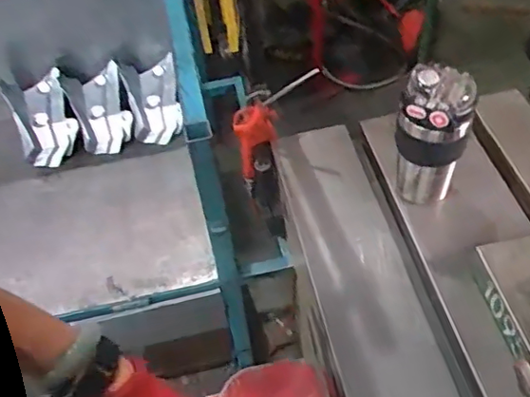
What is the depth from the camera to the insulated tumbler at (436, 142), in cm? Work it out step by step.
Edges: (447, 66), (414, 204)
True span parallel to the image plane ~ 17.5 cm
Span in the image = sqrt((447 - 414)**2 + (204 - 66)**2) = 142 px
Focal length ~ 560 px
Depth = focal length * true span / span in the image = 560 * 17.5 / 142 = 69.0 cm
